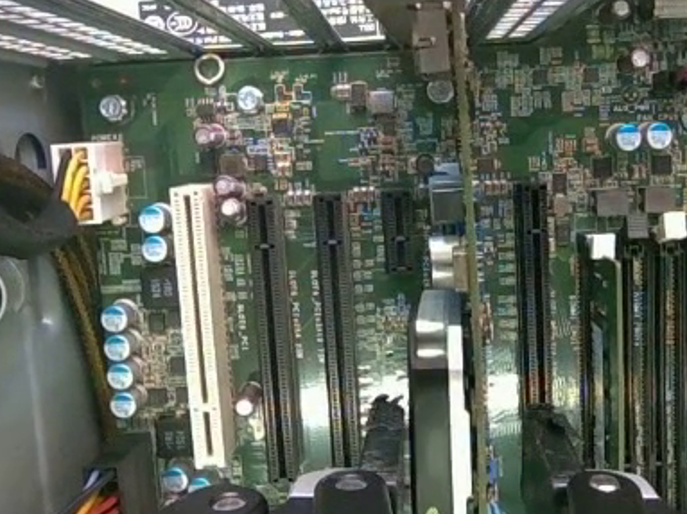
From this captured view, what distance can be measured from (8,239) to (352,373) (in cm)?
10.7

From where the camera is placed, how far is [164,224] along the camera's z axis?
22.0 cm

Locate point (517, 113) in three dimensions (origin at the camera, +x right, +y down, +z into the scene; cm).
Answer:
(5.4, -4.4, 21.1)

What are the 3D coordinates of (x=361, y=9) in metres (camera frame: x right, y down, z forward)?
(0.004, -0.058, 0.162)

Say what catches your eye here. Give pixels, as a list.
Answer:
- gpu [442, 437]

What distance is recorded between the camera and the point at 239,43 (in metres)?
0.202

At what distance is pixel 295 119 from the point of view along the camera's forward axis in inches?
8.59

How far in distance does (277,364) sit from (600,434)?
0.106 meters

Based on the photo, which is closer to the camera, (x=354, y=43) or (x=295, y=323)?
(x=354, y=43)

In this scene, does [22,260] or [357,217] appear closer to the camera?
[22,260]

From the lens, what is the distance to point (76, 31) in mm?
164

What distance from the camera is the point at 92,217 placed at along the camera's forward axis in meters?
0.205

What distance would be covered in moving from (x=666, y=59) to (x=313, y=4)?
119mm

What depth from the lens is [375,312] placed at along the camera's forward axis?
22.6cm

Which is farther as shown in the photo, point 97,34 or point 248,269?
point 248,269

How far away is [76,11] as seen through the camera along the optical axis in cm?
14.4

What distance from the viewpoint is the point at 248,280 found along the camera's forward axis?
0.227 metres

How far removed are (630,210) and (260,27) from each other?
12.3cm
